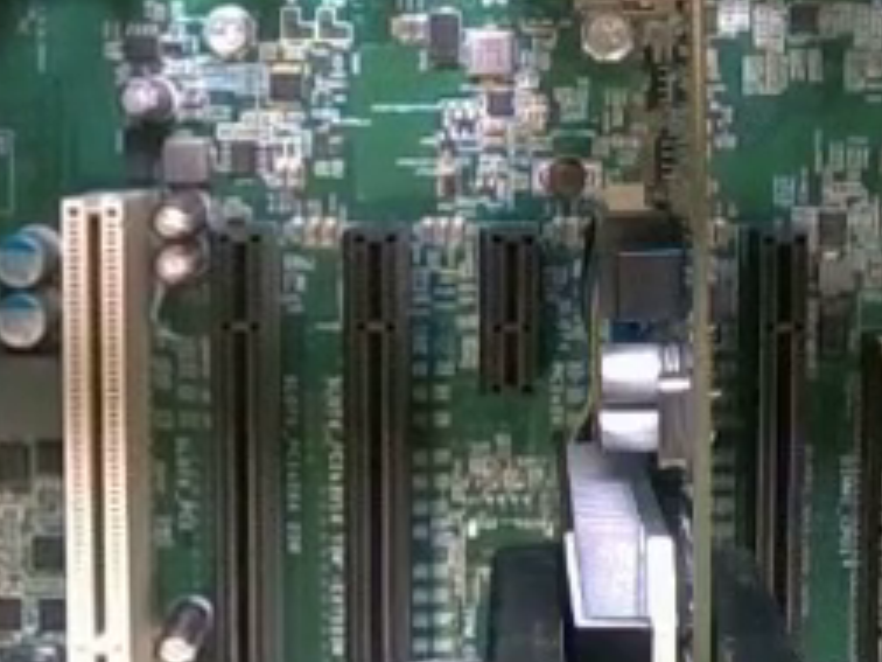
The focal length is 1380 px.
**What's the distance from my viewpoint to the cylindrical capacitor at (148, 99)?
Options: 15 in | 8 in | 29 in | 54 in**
8 in

